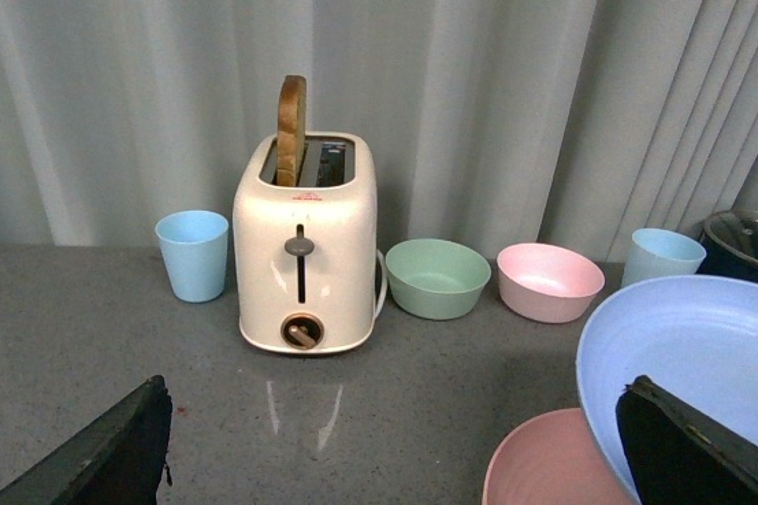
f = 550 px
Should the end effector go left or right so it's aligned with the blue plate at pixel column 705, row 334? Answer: right
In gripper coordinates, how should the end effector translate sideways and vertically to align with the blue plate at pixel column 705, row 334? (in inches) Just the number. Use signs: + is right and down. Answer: [8.2, 4.8]
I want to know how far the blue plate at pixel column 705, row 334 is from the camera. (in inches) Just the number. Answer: 12.9
